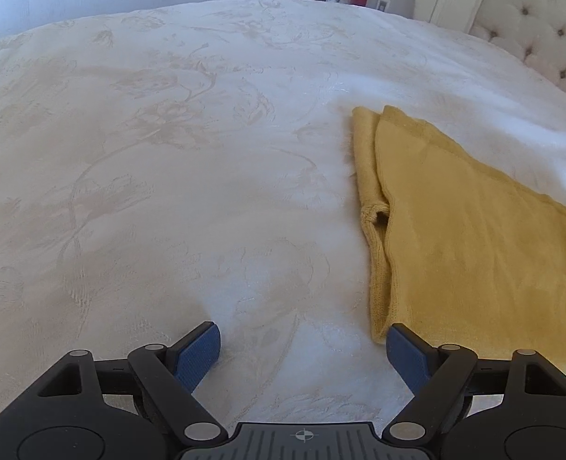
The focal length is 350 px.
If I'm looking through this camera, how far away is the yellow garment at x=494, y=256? 20.1 cm
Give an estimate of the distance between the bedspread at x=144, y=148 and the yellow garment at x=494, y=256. 24.0 cm
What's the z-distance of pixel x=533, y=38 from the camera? 90.4 cm
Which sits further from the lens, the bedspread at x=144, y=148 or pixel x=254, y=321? The bedspread at x=144, y=148
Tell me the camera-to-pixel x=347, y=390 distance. 12.8 cm
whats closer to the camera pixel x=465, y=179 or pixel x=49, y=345 Pixel x=49, y=345
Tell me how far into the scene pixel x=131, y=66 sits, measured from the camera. 27.9 cm
